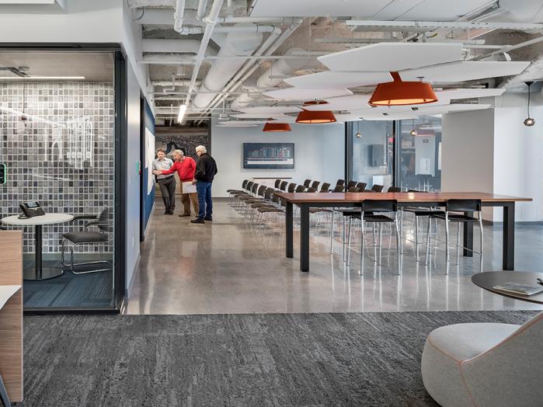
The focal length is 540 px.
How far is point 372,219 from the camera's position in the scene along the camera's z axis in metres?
7.30

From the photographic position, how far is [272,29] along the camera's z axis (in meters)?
6.35

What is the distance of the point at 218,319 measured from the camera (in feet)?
15.5

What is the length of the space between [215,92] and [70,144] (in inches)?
223

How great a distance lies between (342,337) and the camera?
433cm

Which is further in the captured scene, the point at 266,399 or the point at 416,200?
the point at 416,200

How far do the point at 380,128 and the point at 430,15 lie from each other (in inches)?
513

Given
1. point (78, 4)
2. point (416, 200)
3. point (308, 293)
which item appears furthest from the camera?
point (416, 200)

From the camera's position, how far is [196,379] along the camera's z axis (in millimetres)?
3428

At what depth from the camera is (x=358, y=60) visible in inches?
228

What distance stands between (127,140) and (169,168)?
9.25 m

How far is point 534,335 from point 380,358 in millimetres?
1512

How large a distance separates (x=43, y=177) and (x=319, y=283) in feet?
10.5

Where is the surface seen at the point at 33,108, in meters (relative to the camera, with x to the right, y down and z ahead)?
(-2.34, -0.94, 5.18)

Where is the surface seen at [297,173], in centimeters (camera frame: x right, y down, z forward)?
(95, -112, 2032)

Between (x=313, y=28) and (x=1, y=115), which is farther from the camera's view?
(x=313, y=28)

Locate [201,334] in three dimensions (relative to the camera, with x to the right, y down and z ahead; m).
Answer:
(-0.56, 1.05, 4.31)

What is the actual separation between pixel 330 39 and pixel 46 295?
14.7 ft

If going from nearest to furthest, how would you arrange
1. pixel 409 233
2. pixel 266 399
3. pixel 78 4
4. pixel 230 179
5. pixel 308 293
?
pixel 266 399 → pixel 78 4 → pixel 308 293 → pixel 409 233 → pixel 230 179

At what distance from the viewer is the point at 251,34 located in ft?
21.2

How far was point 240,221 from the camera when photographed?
12.6 m

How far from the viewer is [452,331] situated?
3219 millimetres

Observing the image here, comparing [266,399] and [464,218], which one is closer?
[266,399]
